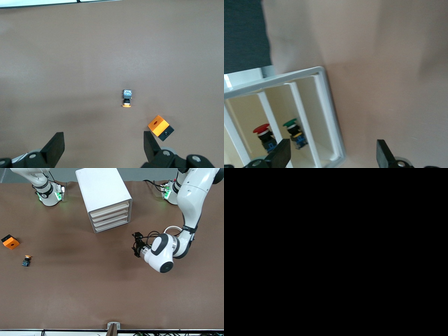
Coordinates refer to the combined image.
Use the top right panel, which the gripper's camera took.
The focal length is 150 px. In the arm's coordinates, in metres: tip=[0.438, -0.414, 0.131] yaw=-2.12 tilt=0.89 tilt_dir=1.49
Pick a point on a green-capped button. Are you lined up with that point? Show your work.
Green-capped button: at (294, 133)
Going straight down, the gripper lands at: (396, 104)
Gap right in the image ≈ -0.221 m
Gap up in the image ≈ -0.141 m
Image right, in the arm's axes = (cos(yaw), sin(yaw)) = (cos(-2.12), sin(-2.12)) = (-0.522, -0.853)
Image up, in the arm's axes = (-sin(yaw), cos(yaw)) = (0.853, -0.522)
Move = gap right · image right + gap up · image up = -0.221 · (-0.522, -0.853) + (-0.141) · (0.853, -0.522) = (-0.005, 0.262) m
New position = tip + move = (0.438, -0.414) + (-0.005, 0.262) = (0.433, -0.152) m
Length of the move = √((-0.005)² + 0.262²) = 0.262 m
Lined up (within 0.02 m)? 0.262 ≥ 0.02, so no
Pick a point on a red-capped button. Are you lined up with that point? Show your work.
Red-capped button: at (264, 136)
Going straight down, the gripper lands at: (396, 104)
Gap right in the image ≈ -0.242 m
Gap up in the image ≈ -0.126 m
Image right, in the arm's axes = (cos(yaw), sin(yaw)) = (cos(-2.12), sin(-2.12)) = (-0.522, -0.853)
Image up, in the arm's axes = (-sin(yaw), cos(yaw)) = (0.853, -0.522)
Move = gap right · image right + gap up · image up = -0.242 · (-0.522, -0.853) + (-0.126) · (0.853, -0.522) = (0.019, 0.272) m
New position = tip + move = (0.438, -0.414) + (0.019, 0.272) = (0.457, -0.142) m
Length of the move = √(0.019² + 0.272²) = 0.273 m
Lined up (within 0.02 m)? 0.273 ≥ 0.02, so no
